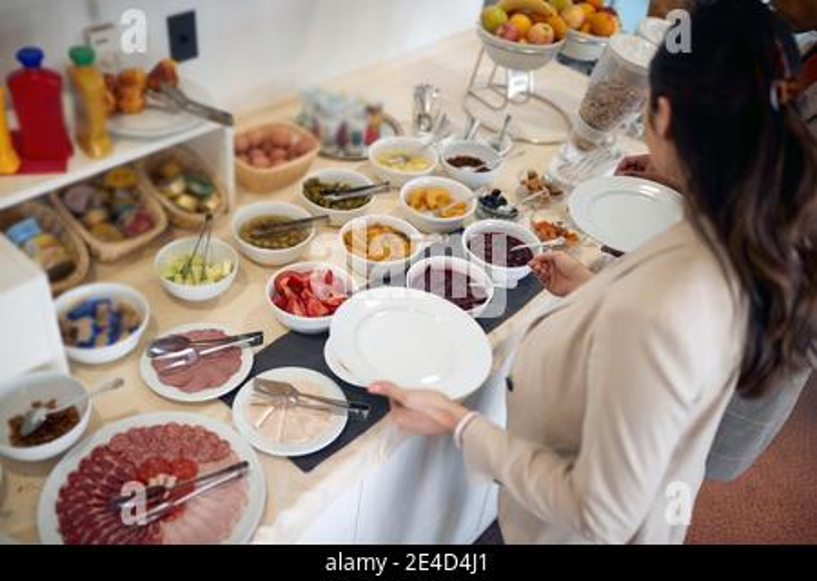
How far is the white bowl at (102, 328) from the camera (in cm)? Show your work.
Edges: (56, 317), (150, 317)
True size ≈ 13.9 cm
Apparent size = 150 − 56 = 94 px
Focal length ≈ 660 px
Distance = focal length × true size ÷ apparent size = 660 × 13.9 ÷ 94 = 97.6 cm
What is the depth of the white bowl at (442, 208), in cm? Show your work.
Edges: (399, 203), (476, 203)
True size ≈ 15.5 cm
Apparent size = 476 − 399 = 77 px
Distance = focal length × true size ÷ apparent size = 660 × 15.5 ÷ 77 = 132.9 cm
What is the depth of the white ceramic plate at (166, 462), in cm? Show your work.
Edges: (44, 481), (266, 481)
True size ≈ 29.1 cm
Apparent size = 266 − 44 = 222 px
Distance = focal length × true size ÷ apparent size = 660 × 29.1 ÷ 222 = 86.5 cm
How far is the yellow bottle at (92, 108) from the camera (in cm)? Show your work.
Edges: (82, 44), (96, 158)
True size ≈ 16.3 cm
Apparent size = √((96 − 82)² + (158 − 44)²) = 115 px
Distance = focal length × true size ÷ apparent size = 660 × 16.3 ÷ 115 = 93.5 cm
